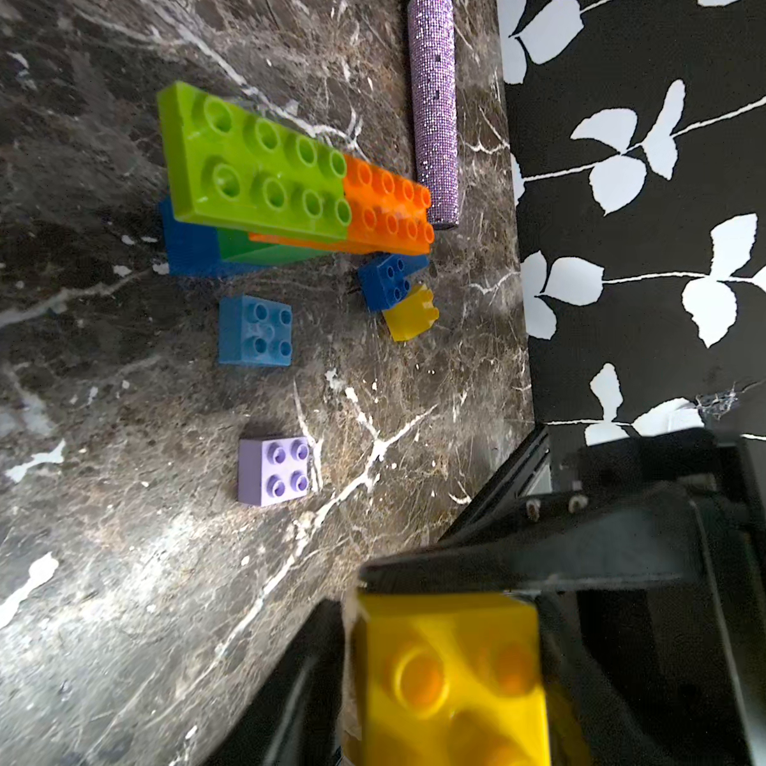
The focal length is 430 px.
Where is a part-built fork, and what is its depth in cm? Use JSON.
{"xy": [289, 179], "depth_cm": 14.1}
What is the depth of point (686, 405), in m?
0.669
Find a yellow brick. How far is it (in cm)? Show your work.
Location: (449, 668)
Endpoints: (354, 676), (540, 676)
Span in the image = 540 - 354 = 186 px
Physical span: about 3.4 cm
Depth = focal length * physical span / span in the image = 430 * 3.4 / 186 = 7.9 cm
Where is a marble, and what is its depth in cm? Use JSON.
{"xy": [23, 397], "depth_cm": 15.6}
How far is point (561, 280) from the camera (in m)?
0.725
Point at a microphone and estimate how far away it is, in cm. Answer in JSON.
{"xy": [433, 99], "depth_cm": 37.6}
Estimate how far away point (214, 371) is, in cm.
22.1
